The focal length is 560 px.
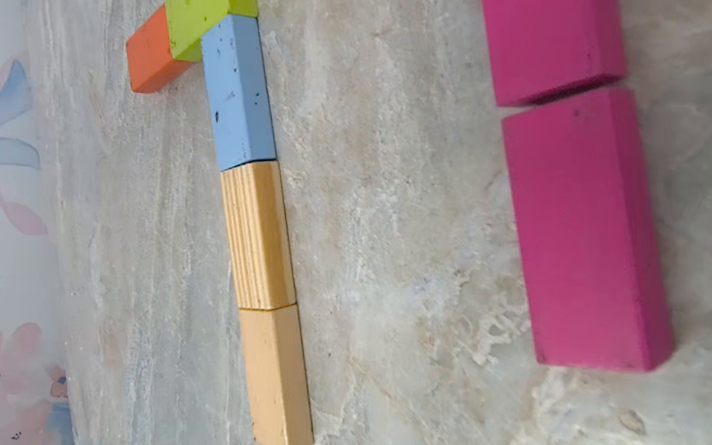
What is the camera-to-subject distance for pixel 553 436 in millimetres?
159

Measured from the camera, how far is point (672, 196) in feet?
0.43

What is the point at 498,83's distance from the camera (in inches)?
5.75

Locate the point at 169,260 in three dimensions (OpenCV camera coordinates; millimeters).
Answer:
(-117, 22, 347)

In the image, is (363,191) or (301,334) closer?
(363,191)

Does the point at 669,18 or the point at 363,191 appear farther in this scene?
the point at 363,191

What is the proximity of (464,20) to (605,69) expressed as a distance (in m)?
0.05

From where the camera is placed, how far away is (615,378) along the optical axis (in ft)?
0.47

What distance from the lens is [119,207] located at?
0.41 meters

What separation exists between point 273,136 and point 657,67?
0.16m

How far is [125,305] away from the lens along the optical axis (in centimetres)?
41.6

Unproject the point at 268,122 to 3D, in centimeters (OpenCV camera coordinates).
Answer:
(-4.0, -4.2, 24.9)

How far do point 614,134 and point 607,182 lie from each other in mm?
10

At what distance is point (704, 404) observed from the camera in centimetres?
13.1

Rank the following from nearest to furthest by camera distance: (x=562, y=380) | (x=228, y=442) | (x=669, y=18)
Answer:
1. (x=669, y=18)
2. (x=562, y=380)
3. (x=228, y=442)

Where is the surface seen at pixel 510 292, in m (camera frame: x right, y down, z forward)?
(0.045, 0.019, 0.165)

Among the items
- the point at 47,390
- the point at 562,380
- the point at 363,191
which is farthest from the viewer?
the point at 47,390

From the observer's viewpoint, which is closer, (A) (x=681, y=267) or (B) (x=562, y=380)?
(A) (x=681, y=267)

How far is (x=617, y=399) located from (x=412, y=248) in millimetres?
77

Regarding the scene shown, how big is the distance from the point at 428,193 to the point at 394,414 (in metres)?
0.08

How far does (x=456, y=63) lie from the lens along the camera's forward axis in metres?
0.17

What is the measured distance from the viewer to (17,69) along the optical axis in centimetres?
62.4

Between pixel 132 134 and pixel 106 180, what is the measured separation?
6.6 centimetres
